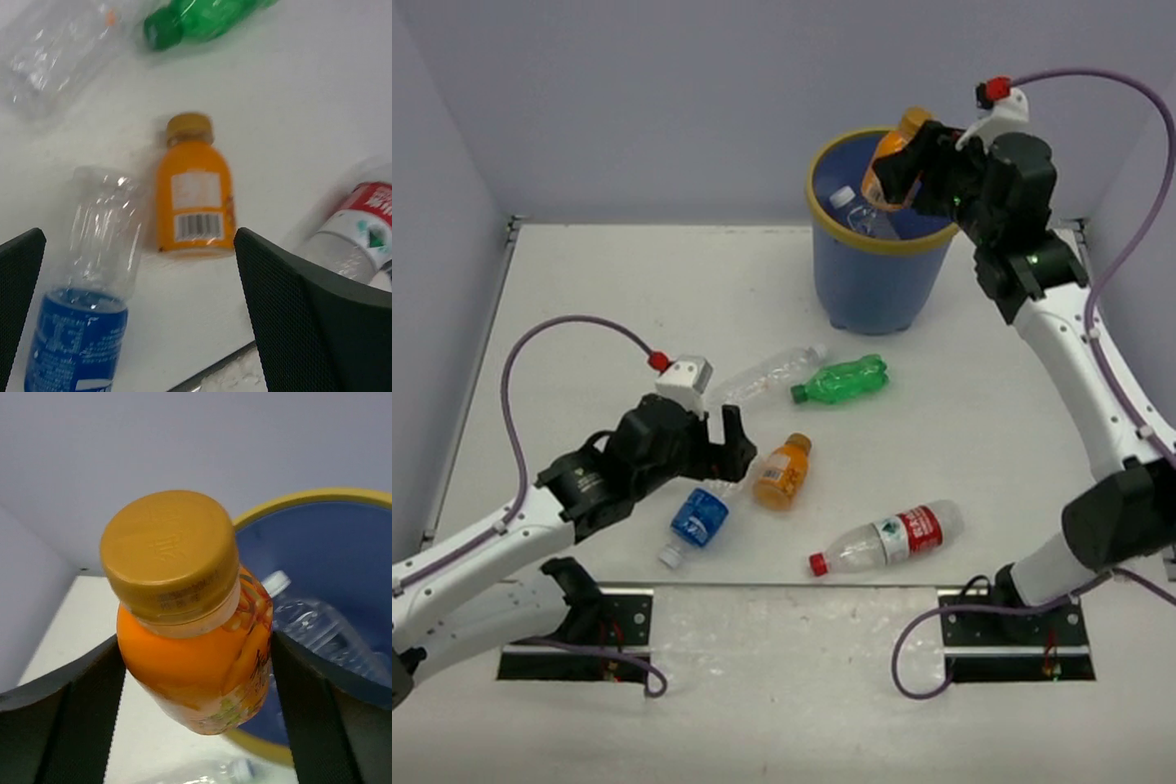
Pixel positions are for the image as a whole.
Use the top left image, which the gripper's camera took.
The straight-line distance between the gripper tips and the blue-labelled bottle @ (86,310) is 8 cm.
